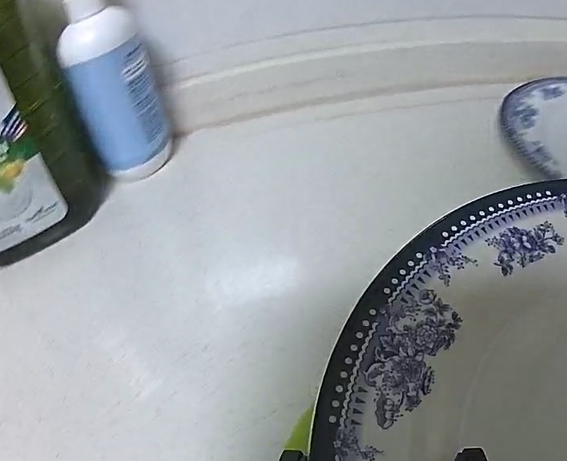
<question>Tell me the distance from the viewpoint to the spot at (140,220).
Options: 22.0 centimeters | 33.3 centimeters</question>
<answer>33.3 centimeters</answer>
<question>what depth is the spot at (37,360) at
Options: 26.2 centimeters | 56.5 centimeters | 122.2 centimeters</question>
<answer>26.2 centimeters</answer>
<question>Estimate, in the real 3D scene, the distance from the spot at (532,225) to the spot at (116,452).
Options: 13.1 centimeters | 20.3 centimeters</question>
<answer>20.3 centimeters</answer>
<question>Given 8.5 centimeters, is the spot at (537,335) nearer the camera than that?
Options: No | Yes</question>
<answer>No</answer>
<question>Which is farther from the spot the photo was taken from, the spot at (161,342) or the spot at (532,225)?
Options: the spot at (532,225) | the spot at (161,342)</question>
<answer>the spot at (161,342)</answer>
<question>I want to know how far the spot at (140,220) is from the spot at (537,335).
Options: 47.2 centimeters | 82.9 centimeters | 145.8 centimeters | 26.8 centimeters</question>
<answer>26.8 centimeters</answer>
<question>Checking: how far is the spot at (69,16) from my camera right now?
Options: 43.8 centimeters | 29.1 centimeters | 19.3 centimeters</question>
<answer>29.1 centimeters</answer>
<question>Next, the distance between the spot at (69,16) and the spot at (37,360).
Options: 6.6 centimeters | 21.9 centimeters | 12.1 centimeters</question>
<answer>21.9 centimeters</answer>
